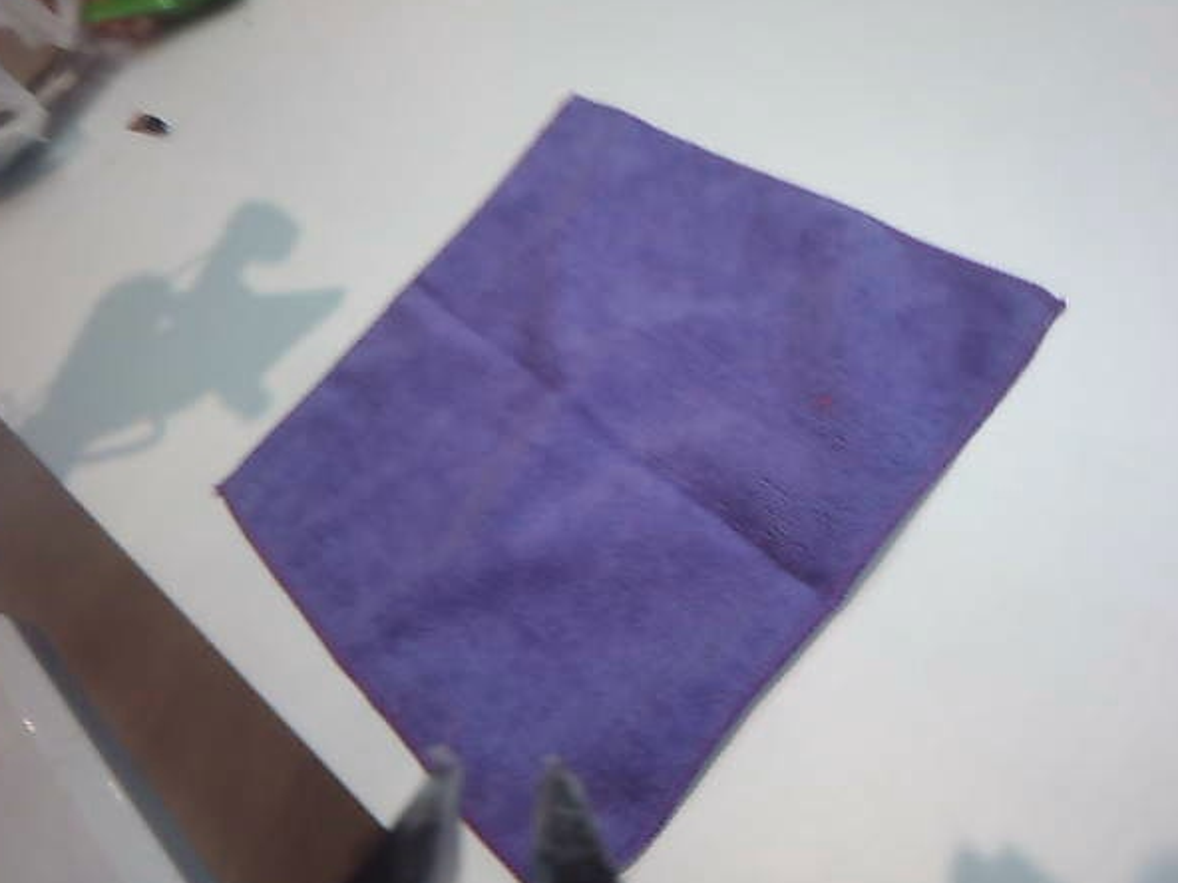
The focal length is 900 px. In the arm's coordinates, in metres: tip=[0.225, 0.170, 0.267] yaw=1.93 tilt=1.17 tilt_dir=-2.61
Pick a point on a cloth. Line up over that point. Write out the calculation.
Cloth: at (623, 444)
Where the gripper would land: below the picture
Offset right in the picture ≈ -0.068 m
Offset up in the picture ≈ 0.185 m
Picture right, in the arm's axes = (cos(yaw), sin(yaw)) = (cos(1.93), sin(1.93)) = (-0.352, 0.936)
Picture up, in the arm's axes = (-sin(yaw), cos(yaw)) = (-0.936, -0.352)
Move = offset right · picture right + offset up · picture up = -0.068 · (-0.352, 0.936) + 0.185 · (-0.936, -0.352) = (-0.149, -0.129) m
Target = tip + move = (0.225, 0.170) + (-0.149, -0.129) = (0.076, 0.041) m
Distance to move = √((-0.149)² + (-0.129)²) = 0.197 m
Lined up before moving (within 0.02 m)? 0.197 ≥ 0.02, so no
